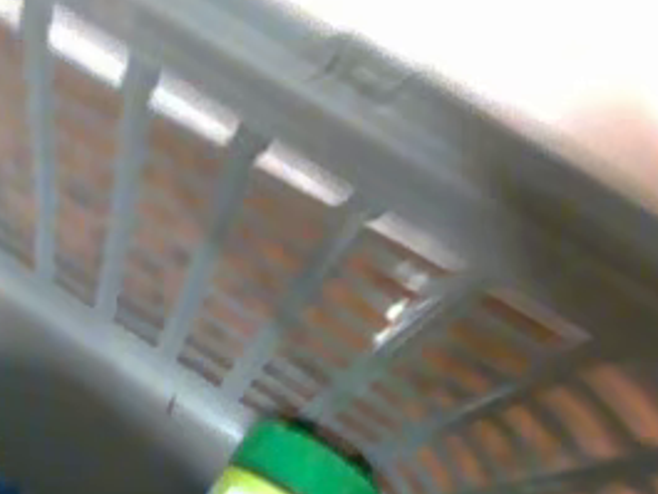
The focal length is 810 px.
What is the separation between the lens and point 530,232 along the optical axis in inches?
8.00

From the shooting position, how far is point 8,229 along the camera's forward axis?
0.354m

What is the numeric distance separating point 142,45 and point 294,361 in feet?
0.489

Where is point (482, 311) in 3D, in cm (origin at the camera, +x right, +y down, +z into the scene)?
(4.3, 1.8, 23.5)

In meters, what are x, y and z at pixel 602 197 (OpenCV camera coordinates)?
(0.064, -0.012, 0.200)

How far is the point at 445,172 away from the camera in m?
0.199

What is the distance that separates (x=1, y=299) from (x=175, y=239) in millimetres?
160

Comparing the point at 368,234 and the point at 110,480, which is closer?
the point at 368,234

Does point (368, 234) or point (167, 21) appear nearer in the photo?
point (167, 21)

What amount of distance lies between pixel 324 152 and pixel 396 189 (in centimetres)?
2.1

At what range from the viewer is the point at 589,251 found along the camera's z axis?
20.2 cm

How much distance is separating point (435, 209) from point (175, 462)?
0.237 metres

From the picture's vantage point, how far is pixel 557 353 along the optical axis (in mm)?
235

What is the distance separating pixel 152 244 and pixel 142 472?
0.472 feet

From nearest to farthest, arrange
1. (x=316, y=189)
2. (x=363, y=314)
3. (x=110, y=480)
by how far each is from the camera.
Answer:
(x=316, y=189), (x=363, y=314), (x=110, y=480)

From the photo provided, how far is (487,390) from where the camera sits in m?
0.267

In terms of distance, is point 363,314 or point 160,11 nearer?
point 160,11

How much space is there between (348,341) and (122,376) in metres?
0.162

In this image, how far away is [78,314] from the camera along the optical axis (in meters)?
0.390

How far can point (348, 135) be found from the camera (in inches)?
7.94

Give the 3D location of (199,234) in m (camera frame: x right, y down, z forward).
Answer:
(-0.045, -0.004, 0.273)

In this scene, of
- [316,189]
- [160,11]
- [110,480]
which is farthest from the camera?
[110,480]

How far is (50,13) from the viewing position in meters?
0.219
